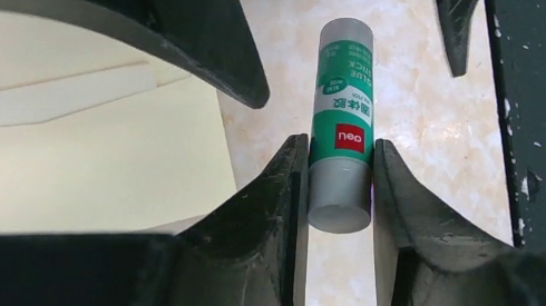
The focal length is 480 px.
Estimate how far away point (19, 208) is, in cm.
30.2
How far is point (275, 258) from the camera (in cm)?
7.7
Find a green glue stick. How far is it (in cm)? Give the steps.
Location: (343, 106)
Edge pixels: (314, 124), (373, 126)
Size in pixels = √((373 - 314)² + (126 - 124)²) = 59 px
Actual size ≈ 1.8 cm
Distance = focal length · actual size / size in pixels = 480 · 1.8 / 59 = 14.6 cm
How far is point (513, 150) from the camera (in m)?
0.375
